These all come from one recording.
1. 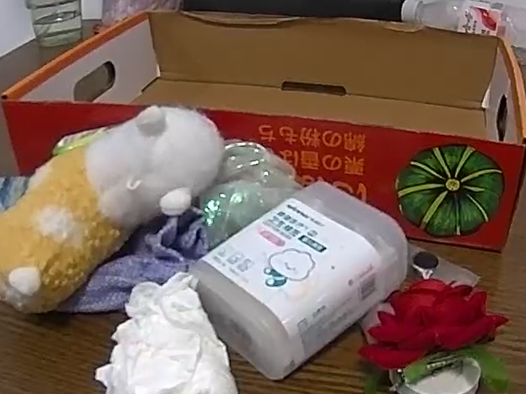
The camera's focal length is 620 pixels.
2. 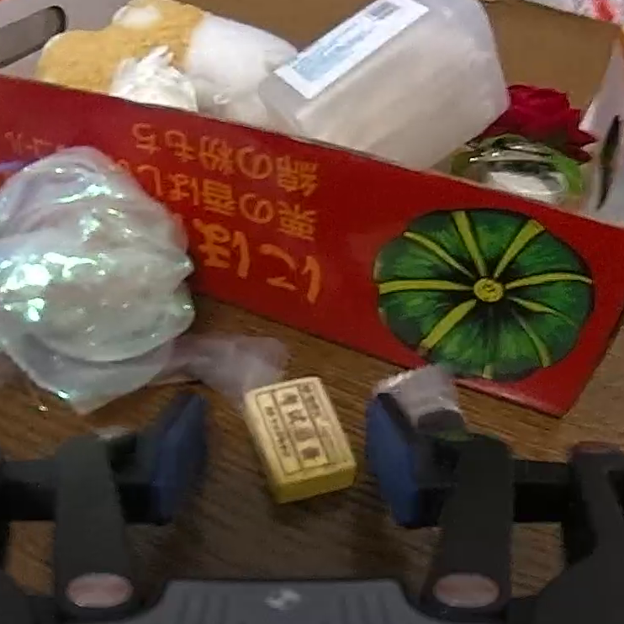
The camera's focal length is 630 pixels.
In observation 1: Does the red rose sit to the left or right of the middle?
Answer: right
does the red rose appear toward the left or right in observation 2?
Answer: right
